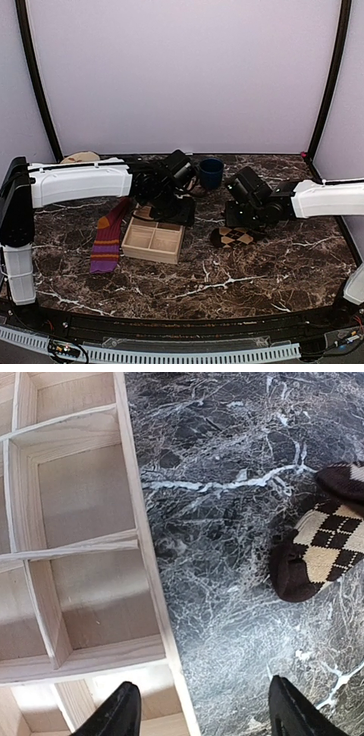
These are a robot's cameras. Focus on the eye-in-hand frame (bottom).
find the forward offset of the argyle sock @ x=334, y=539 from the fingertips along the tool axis 13.6cm along the approach axis.
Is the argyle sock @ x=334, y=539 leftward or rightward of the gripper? I'm going with right.
